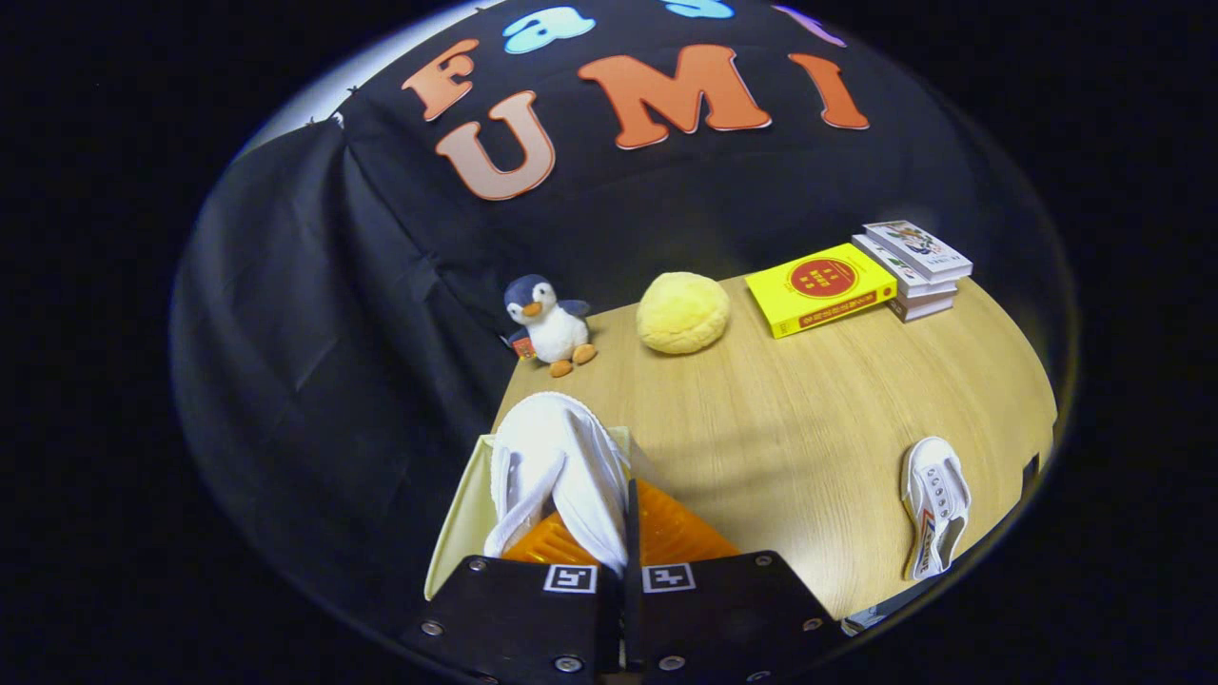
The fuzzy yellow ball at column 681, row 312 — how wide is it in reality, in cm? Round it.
The fuzzy yellow ball at column 681, row 312 is approximately 16cm in width.

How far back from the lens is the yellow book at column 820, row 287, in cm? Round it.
From the viewpoint of this photo, the yellow book at column 820, row 287 is 45cm away.

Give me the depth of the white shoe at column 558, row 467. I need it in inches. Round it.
The white shoe at column 558, row 467 lies at roughly 5in from the camera.

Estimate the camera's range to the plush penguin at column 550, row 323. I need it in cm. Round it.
The estimated depth of the plush penguin at column 550, row 323 from the camera is 58cm.

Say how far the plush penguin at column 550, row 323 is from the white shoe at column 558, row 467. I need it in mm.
From the plush penguin at column 550, row 323 to the white shoe at column 558, row 467 it is 482mm.

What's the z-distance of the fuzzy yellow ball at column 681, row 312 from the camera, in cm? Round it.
Relative to the camera, the fuzzy yellow ball at column 681, row 312 sits at a depth of 48cm.

